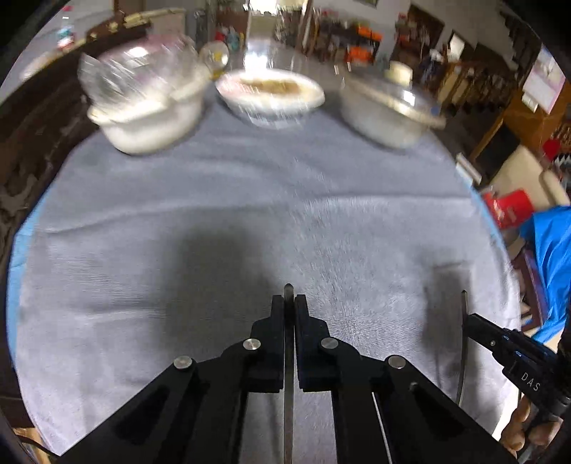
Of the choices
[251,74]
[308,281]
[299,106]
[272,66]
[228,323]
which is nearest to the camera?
[228,323]

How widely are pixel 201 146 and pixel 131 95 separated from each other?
0.129m

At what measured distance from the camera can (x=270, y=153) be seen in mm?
277

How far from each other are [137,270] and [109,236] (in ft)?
0.206

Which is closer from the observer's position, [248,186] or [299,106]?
[248,186]

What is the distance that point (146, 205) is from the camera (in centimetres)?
21.1

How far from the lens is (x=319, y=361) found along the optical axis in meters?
0.075

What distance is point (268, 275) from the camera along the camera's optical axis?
19.8cm

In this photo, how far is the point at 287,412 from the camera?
0.116m

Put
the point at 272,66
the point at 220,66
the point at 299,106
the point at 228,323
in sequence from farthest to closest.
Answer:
the point at 272,66 → the point at 220,66 → the point at 299,106 → the point at 228,323

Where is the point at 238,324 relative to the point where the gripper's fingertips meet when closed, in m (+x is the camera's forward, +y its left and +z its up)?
(0.042, 0.039, -0.032)

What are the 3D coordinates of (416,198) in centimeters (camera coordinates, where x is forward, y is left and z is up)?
(28.7, -20.1, 7.0)

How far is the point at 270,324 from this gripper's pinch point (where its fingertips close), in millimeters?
36

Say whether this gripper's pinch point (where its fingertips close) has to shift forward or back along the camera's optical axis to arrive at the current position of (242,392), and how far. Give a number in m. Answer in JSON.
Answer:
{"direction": "back", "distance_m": 0.075}

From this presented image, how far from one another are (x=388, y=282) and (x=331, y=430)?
159 millimetres

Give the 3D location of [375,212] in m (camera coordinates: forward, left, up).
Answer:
(0.255, -0.113, 0.040)

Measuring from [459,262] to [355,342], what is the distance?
0.214 m

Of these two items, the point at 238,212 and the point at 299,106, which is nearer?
the point at 238,212

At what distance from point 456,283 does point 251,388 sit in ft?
0.959

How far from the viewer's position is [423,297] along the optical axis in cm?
21.0

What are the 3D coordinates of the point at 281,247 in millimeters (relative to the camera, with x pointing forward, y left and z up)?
(213, 3, -2)

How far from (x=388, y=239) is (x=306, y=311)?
0.177 m

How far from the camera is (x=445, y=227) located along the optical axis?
27.2 centimetres

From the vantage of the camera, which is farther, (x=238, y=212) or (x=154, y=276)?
(x=238, y=212)

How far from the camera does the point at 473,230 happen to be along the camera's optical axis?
287 millimetres

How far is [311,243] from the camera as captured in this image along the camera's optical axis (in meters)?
0.220

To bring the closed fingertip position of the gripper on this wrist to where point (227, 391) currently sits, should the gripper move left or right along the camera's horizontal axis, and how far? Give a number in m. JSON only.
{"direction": "left", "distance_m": 0.017}
